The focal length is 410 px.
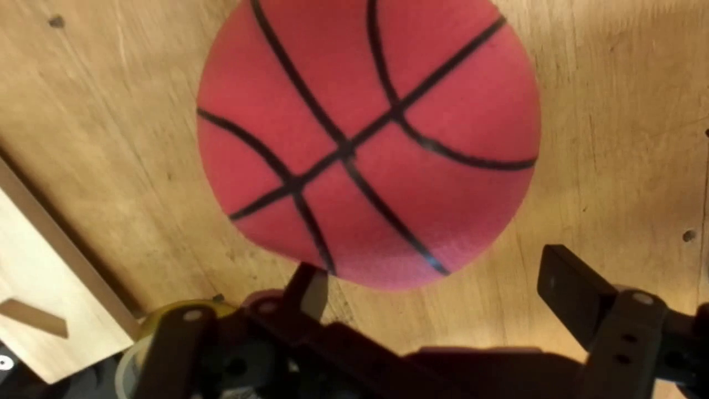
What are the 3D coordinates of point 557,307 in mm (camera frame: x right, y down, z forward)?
(73, 39, 148)

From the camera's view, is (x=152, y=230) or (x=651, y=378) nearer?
(x=651, y=378)

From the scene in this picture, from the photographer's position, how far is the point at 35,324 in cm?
20.2

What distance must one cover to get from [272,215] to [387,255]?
0.039m

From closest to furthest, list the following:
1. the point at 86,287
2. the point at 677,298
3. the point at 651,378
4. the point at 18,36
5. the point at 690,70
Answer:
the point at 651,378
the point at 18,36
the point at 86,287
the point at 690,70
the point at 677,298

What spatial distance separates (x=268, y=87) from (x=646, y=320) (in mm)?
118

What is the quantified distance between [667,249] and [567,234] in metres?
0.076

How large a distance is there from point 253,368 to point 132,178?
5.29 inches

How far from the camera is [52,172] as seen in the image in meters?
0.196

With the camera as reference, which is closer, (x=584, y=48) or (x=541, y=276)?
(x=541, y=276)

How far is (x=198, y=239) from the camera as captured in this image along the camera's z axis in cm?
22.0

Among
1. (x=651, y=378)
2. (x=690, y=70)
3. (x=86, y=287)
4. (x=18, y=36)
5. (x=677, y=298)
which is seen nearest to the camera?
(x=651, y=378)

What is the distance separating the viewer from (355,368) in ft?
0.270

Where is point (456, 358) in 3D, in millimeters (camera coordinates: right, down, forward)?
(23, 36, 94)

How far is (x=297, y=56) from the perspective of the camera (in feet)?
0.372

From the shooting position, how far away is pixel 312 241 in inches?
5.15

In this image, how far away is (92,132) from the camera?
0.191 metres

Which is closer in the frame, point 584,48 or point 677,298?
point 584,48

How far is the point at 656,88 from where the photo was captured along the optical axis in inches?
8.70

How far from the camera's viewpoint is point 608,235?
0.257 m

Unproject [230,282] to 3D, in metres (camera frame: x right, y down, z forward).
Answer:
(-0.073, 0.047, 0.234)

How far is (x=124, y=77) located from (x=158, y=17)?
0.032 meters

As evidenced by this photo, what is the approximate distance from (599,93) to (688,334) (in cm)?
14.9
